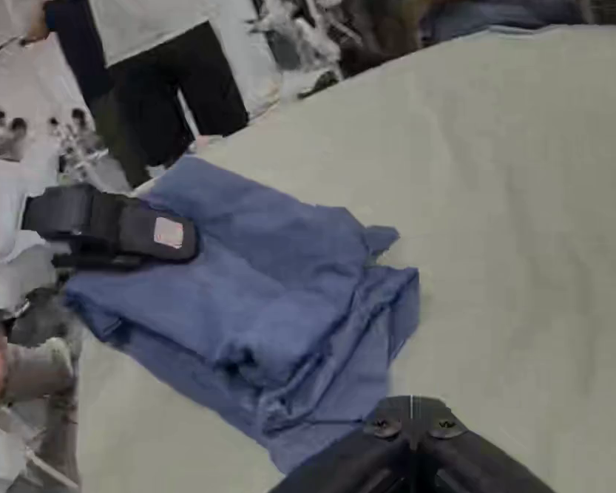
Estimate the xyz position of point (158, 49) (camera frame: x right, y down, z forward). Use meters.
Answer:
(-0.550, -0.658, 1.324)

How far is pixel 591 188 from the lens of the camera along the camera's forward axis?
0.276m

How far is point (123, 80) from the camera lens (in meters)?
1.366

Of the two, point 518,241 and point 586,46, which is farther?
point 586,46

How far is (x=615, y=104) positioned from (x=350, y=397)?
441 millimetres

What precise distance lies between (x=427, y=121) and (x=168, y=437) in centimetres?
46.7

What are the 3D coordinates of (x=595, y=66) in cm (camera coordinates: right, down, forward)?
(44.1, -28.6, 51.0)

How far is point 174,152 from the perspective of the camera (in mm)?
1534

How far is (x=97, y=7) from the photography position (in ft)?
4.030

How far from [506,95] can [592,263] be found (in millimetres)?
382

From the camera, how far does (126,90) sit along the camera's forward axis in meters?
1.386

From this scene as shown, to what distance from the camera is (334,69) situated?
2.650 meters

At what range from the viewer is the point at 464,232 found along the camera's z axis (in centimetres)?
30.3

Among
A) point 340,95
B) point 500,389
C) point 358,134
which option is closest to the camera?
point 500,389

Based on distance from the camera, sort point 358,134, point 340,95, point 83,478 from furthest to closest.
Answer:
1. point 340,95
2. point 358,134
3. point 83,478

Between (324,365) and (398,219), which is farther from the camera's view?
(398,219)

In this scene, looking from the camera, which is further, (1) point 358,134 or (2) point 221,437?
(1) point 358,134

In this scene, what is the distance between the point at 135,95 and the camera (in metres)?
1.407

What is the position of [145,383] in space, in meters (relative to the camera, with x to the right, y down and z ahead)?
(-0.136, 0.110, 0.321)

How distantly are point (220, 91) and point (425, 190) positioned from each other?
1263 millimetres

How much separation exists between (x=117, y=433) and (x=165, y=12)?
1399 millimetres

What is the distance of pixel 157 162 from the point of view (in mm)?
1522

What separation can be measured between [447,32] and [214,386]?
1498 mm
